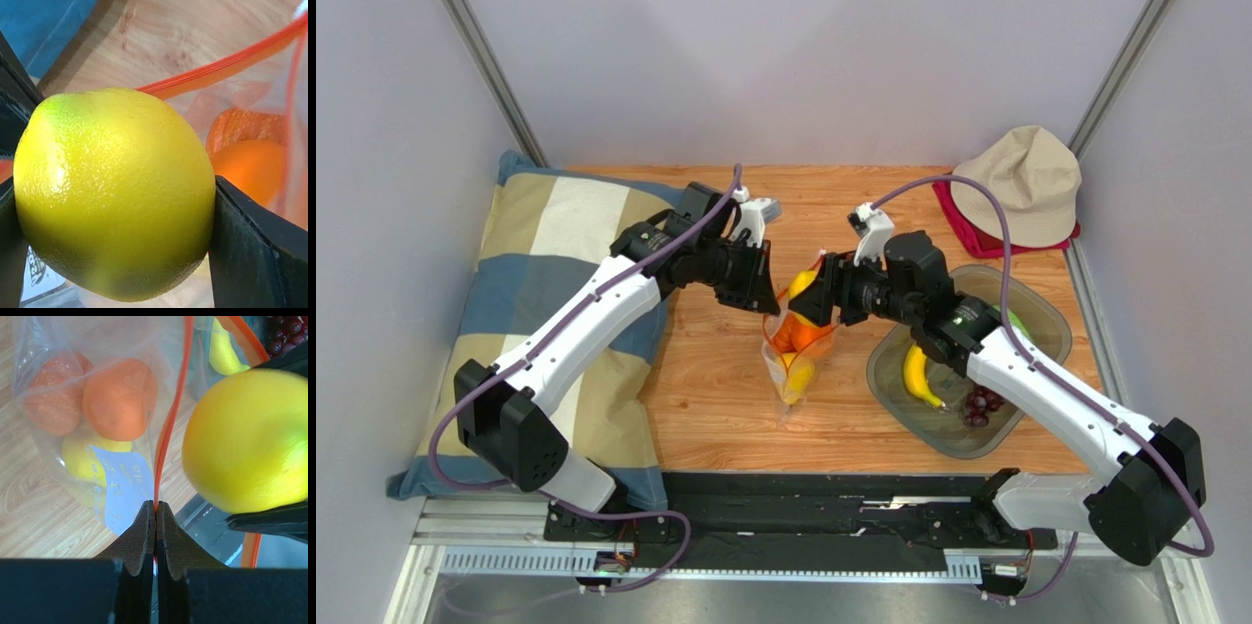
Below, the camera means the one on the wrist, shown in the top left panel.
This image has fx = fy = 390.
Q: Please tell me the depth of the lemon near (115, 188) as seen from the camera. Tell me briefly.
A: Approximately 10.3 cm.
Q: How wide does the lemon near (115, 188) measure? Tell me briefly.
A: Maybe 6.1 cm.
